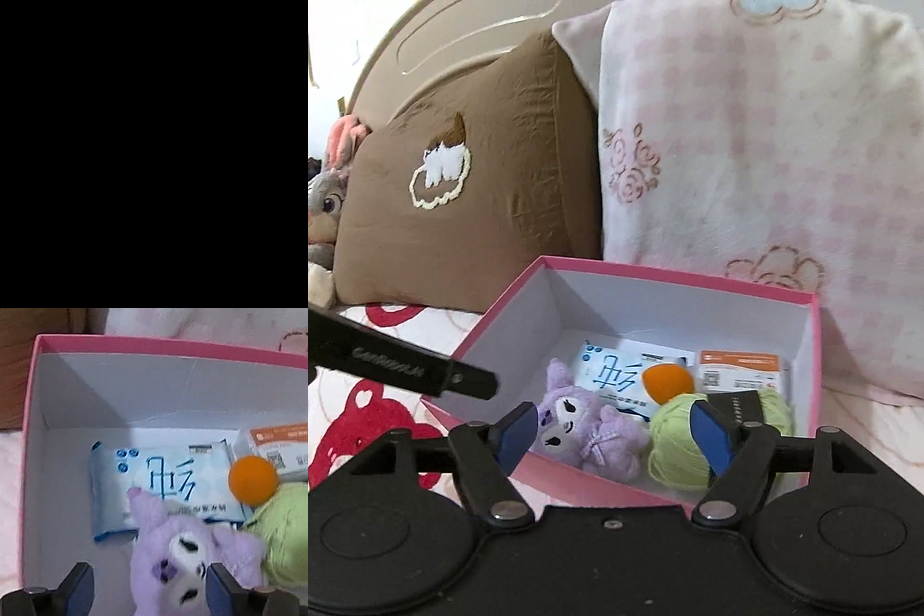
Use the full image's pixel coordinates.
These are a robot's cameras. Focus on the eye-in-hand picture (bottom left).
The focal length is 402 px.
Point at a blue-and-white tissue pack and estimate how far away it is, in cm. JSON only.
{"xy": [158, 480], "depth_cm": 31.9}
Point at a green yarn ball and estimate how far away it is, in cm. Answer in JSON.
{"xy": [303, 536], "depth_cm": 27.1}
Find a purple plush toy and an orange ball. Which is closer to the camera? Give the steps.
Purple plush toy: pixel (182, 563), depth ≈ 24.8 cm
Orange ball: pixel (252, 480), depth ≈ 29.6 cm
Compare the depths: 24.8 < 29.6
Answer: purple plush toy
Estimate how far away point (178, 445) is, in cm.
33.4
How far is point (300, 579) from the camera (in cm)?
28.1
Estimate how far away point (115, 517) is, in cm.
30.3
